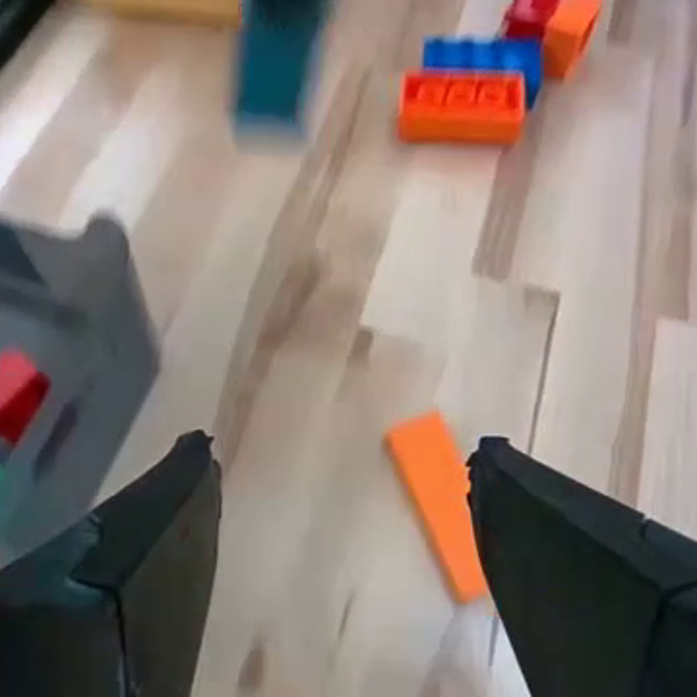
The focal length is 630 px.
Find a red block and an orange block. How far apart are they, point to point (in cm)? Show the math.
Red block: pixel (2, 395), depth ≈ 25.7 cm
Orange block: pixel (428, 465), depth ≈ 25.5 cm
Gap across the image ≈ 17.6 cm
Depth gap = 25.7 − 25.5 = 0.2 cm
Distance = √(gap across the image² + depth gap²) = √(17.6² + 0.2²) = 17.6 cm
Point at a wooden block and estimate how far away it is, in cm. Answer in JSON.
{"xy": [558, 55], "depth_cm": 34.9}
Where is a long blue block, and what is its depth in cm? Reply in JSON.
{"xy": [450, 55], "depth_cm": 34.8}
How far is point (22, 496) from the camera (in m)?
0.212
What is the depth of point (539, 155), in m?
0.338
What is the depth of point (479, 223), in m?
0.321
